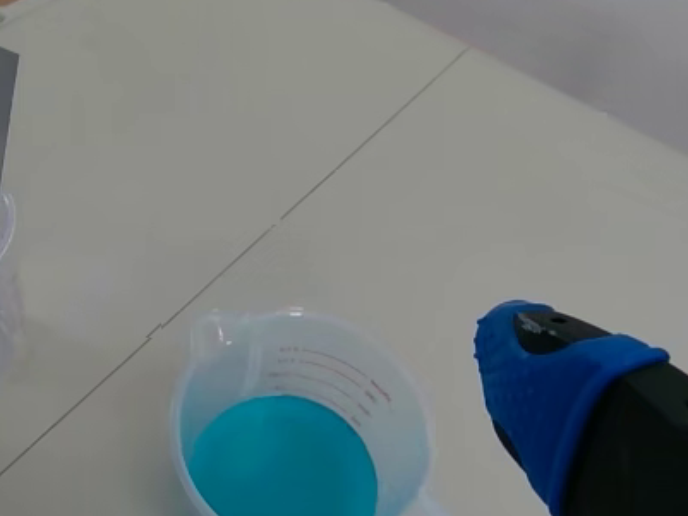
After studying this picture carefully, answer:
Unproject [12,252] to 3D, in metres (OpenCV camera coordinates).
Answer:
(-0.182, -0.003, 0.354)

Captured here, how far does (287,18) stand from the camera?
525 mm

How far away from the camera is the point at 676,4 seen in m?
0.566

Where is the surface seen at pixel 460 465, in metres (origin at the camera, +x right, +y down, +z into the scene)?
(0.057, 0.102, 0.329)

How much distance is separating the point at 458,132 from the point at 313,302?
7.15 inches

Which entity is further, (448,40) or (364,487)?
(448,40)

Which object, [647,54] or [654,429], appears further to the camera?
[647,54]

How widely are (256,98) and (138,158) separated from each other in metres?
0.098

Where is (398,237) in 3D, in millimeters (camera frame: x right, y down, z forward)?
(32, -12, 411)

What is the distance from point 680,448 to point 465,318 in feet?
1.018

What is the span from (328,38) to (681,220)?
0.279m

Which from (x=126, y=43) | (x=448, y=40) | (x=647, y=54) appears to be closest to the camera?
(x=126, y=43)

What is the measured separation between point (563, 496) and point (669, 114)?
602 mm

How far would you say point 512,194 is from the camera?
451 millimetres

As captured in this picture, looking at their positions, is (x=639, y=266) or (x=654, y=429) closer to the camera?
(x=654, y=429)

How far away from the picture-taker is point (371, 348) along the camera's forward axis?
26.6cm

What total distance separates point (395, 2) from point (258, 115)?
0.319m

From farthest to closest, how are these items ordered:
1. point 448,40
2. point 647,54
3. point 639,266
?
point 647,54, point 448,40, point 639,266

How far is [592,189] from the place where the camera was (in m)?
0.467

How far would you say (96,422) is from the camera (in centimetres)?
30.5

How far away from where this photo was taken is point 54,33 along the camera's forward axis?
1.533 feet

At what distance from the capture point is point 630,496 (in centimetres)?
8.4

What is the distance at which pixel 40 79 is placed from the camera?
1.437ft
